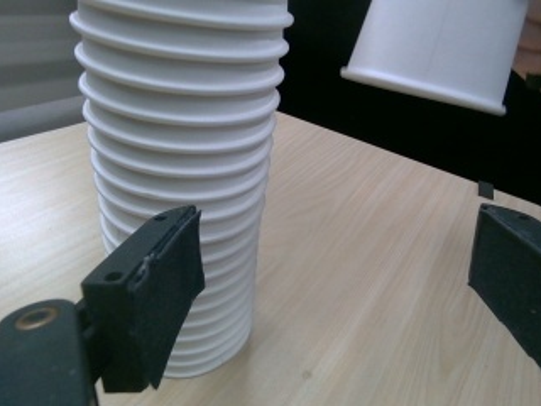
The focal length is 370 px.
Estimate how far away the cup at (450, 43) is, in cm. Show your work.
Physical size: about 7.0 cm
Endpoints: (362, 25), (512, 57)
Size in pixels = sqrt((512 - 362)^2 + (57 - 25)^2) = 153 px
Depth = focal length * physical size / size in pixels = 370 * 7.0 / 153 = 16.9 cm
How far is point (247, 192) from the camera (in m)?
0.18
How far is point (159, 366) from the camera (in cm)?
7.6
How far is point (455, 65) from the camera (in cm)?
16.1
